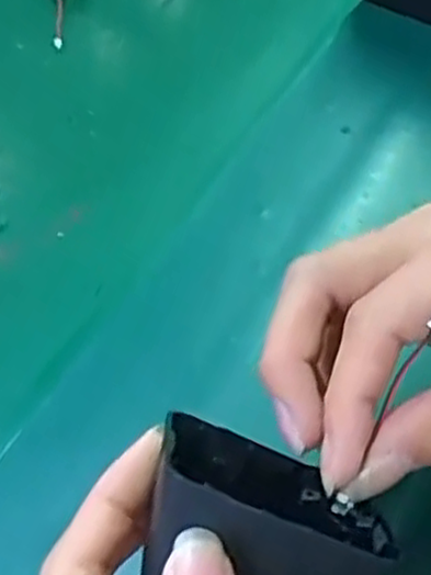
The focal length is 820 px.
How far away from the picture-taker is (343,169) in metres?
0.391

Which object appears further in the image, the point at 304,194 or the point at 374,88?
the point at 374,88

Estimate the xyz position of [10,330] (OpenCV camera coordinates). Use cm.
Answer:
(-9.0, 2.0, 37.3)

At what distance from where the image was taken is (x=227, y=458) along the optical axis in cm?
22.7

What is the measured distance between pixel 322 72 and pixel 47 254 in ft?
0.593

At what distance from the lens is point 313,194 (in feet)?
1.266

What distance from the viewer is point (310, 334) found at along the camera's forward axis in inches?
9.06

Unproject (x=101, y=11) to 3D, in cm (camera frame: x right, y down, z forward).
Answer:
(-6.6, -16.3, 49.9)

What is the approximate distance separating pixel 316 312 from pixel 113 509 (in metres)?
0.078

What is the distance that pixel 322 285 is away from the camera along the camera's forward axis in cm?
23.1

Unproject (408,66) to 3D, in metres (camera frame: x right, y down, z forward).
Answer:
(0.104, -0.118, 0.435)

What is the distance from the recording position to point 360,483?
0.714 ft

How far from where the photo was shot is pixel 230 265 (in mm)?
377

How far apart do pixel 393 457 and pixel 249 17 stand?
373 mm

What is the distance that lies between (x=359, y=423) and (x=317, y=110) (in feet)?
0.815

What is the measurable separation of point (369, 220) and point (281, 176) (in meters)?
0.051

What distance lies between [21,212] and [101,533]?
0.724 feet

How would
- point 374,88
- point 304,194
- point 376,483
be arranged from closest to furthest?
point 376,483 < point 304,194 < point 374,88

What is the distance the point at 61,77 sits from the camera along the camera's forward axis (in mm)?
472

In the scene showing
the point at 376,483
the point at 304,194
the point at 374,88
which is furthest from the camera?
the point at 374,88

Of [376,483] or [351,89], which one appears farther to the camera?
[351,89]

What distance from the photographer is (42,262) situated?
0.387 m

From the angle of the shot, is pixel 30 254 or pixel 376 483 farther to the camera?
pixel 30 254
